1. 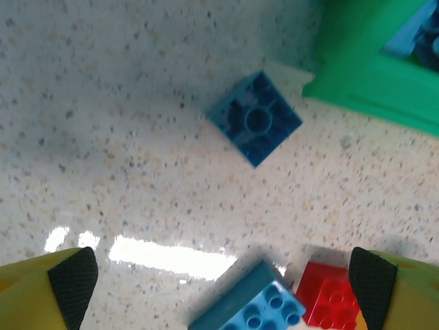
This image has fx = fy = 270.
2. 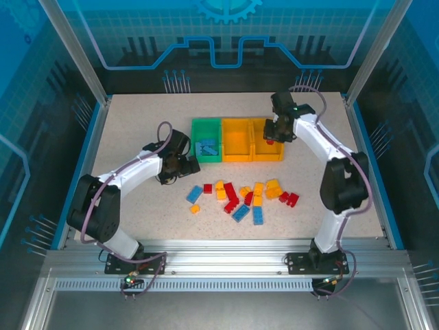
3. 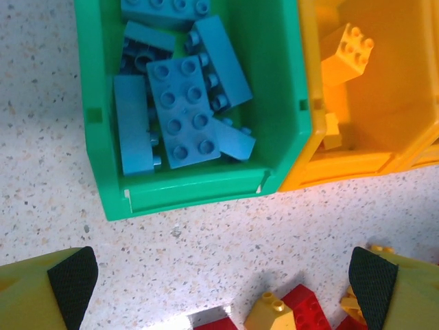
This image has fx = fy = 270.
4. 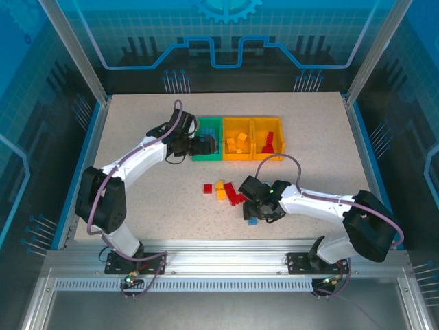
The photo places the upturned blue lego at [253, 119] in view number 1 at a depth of 12.7cm.
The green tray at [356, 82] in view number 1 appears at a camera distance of 10.9cm.
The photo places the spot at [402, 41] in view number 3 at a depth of 21.0cm.
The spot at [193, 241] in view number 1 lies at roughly 15.2cm from the camera.
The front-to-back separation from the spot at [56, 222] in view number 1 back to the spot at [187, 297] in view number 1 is 2.2cm.
